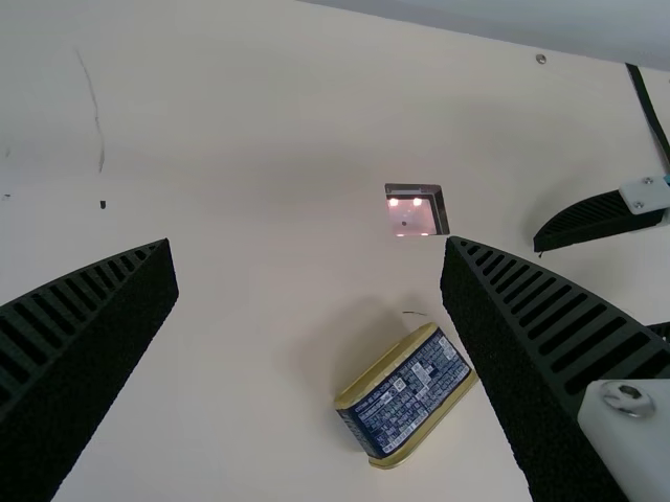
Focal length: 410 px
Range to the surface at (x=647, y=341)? The surface at (x=647, y=341) sits about 7.4 centimeters away.
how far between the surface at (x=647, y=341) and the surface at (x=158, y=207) Around 30.2 centimeters, point to point.
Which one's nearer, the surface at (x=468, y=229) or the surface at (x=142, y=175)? The surface at (x=142, y=175).
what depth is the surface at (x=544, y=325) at Its depth is about 8.4 centimeters.
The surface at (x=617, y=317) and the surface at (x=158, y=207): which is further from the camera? The surface at (x=158, y=207), I'd say.
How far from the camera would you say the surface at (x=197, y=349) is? The camera is 28.7 centimeters from the surface at (x=197, y=349).
